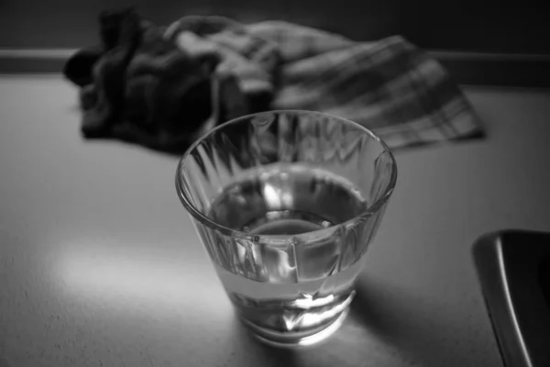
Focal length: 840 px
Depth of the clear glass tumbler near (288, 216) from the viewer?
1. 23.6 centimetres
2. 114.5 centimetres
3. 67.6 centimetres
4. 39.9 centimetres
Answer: 4
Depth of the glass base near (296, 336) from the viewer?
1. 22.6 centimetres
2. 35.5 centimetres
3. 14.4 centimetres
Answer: 2
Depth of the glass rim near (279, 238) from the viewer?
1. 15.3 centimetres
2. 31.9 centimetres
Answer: 2
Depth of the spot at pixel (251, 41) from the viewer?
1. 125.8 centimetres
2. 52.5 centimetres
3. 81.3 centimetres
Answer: 2
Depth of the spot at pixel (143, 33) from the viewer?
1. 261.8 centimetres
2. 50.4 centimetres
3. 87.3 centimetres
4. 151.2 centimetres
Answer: 2
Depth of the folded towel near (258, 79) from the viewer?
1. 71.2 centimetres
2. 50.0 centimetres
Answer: 2
